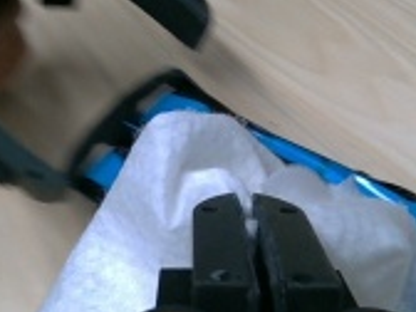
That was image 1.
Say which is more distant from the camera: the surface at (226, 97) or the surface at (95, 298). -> The surface at (226, 97)
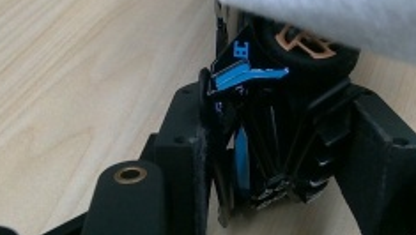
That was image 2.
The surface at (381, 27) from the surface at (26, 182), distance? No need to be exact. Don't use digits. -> Thirteen centimetres
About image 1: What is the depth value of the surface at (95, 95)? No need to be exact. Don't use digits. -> Twenty-nine centimetres
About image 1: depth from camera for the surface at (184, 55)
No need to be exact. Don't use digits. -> Twenty-nine centimetres
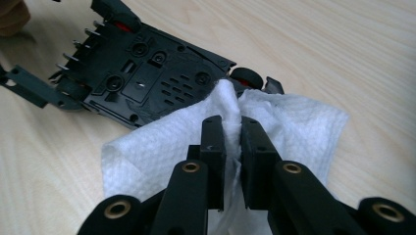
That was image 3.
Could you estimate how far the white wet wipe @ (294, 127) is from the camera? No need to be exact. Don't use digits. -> Eleven centimetres
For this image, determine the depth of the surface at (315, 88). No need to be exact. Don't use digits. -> Sixteen centimetres
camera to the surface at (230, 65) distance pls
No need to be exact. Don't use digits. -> Thirteen centimetres
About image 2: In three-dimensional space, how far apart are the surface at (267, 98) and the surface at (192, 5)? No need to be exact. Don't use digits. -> Eleven centimetres
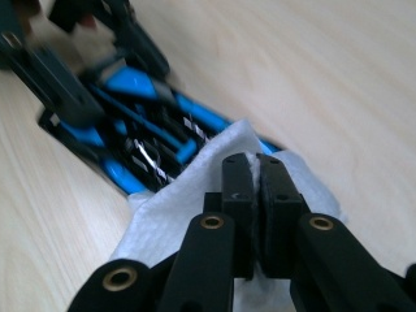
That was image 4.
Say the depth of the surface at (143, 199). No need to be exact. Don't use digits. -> Thirteen centimetres
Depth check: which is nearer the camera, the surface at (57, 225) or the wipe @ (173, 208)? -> The wipe @ (173, 208)
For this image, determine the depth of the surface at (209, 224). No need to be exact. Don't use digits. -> Seven centimetres
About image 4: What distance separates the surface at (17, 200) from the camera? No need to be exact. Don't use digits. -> Seventeen centimetres
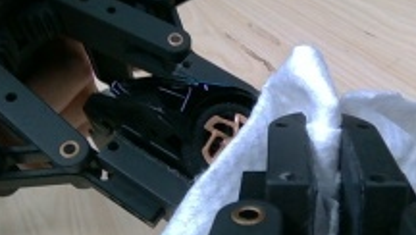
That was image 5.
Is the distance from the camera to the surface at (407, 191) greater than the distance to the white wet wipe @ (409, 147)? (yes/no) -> No
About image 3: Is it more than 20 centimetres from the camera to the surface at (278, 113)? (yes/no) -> No
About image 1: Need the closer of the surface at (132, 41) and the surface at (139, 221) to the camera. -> The surface at (139, 221)
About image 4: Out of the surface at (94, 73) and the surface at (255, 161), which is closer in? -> The surface at (255, 161)
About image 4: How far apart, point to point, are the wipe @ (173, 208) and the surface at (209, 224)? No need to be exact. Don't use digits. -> Three centimetres
